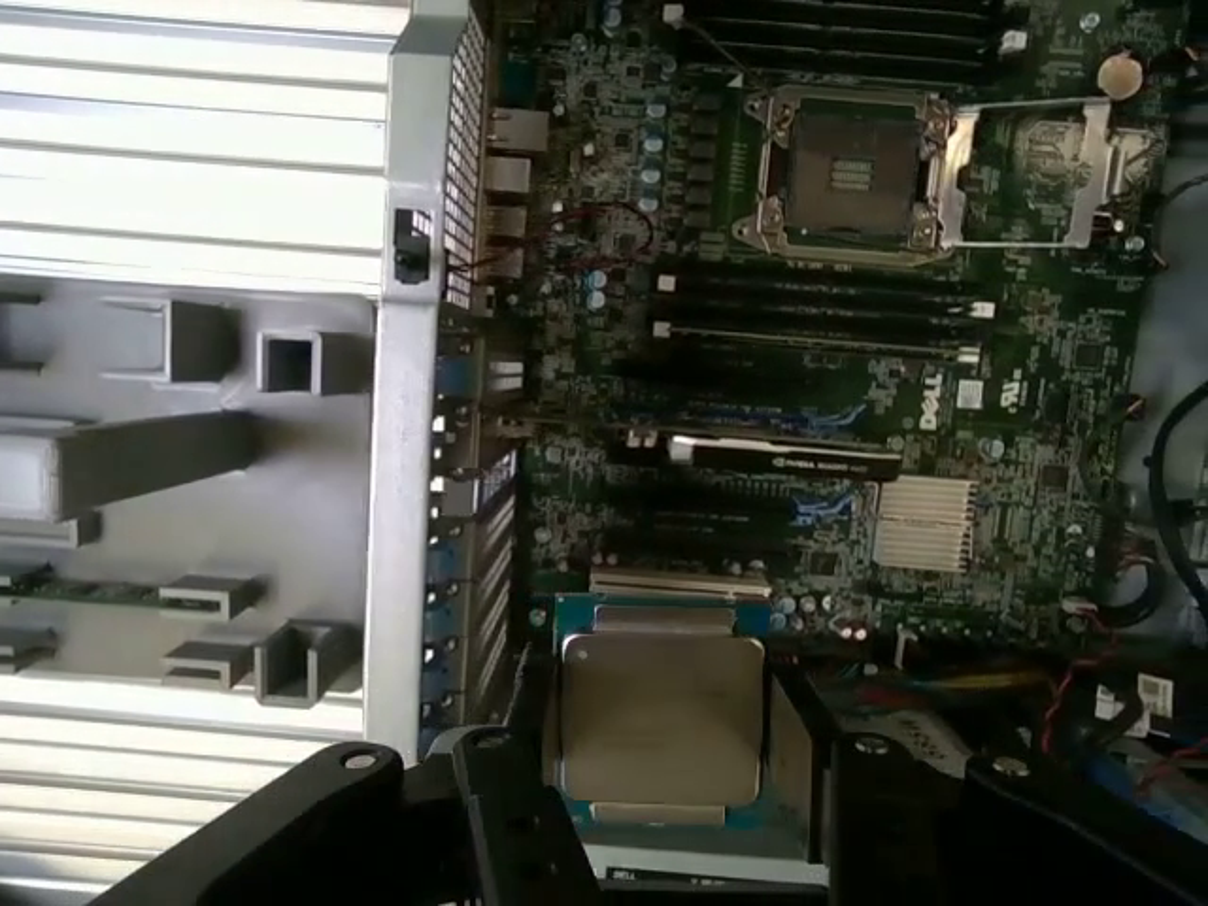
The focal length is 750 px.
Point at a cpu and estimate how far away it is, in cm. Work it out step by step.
Pixel: (661, 714)
Opposite edges: (657, 595), (657, 822)
Span in the image = 822 − 595 = 227 px
Actual span ≈ 4.9 cm
Depth = focal length × actual span / span in the image = 750 × 4.9 / 227 = 16.2 cm
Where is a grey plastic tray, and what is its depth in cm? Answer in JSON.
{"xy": [191, 474], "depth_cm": 33.3}
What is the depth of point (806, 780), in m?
0.123
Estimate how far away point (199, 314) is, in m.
0.354
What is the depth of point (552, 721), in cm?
14.0
